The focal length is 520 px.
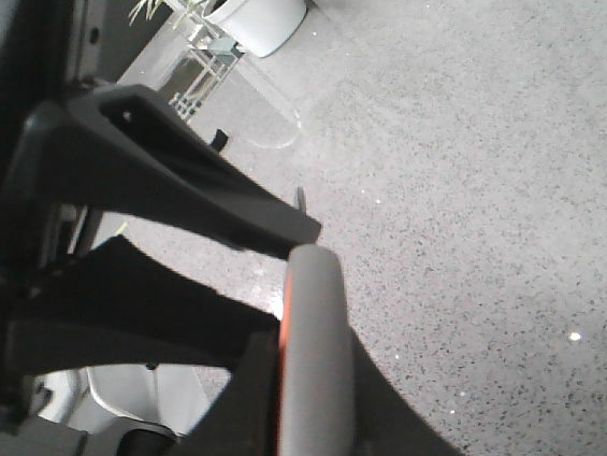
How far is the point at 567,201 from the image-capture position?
1.232 ft

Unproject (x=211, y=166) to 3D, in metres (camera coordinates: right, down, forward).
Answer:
(-0.026, -0.018, 0.151)

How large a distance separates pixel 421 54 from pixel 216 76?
682 mm

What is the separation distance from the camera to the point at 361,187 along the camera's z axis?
55.9 cm

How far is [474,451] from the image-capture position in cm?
32.1

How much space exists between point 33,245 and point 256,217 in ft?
0.222

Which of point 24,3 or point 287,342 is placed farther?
point 24,3

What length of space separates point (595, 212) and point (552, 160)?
0.065 meters

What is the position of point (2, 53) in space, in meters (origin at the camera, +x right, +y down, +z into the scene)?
(-0.070, -0.040, 0.123)

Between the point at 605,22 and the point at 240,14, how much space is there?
66.2 cm

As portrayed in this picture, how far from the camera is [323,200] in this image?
23.51 inches

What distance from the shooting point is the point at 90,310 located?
0.163m

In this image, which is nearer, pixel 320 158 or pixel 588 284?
pixel 588 284

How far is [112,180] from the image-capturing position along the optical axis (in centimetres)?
13.9

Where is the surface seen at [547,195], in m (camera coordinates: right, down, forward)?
(0.180, -0.024, 0.391)

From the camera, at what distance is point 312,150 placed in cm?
68.8

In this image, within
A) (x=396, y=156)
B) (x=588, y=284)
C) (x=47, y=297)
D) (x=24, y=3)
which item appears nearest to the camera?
(x=24, y=3)

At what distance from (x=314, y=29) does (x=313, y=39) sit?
3.7 centimetres

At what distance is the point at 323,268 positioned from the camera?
3.91 inches

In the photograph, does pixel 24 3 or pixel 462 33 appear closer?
pixel 24 3

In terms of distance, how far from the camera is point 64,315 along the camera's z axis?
158mm

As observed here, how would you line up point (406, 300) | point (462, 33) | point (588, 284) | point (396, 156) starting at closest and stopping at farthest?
point (588, 284), point (406, 300), point (396, 156), point (462, 33)

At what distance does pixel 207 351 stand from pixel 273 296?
0.396 meters
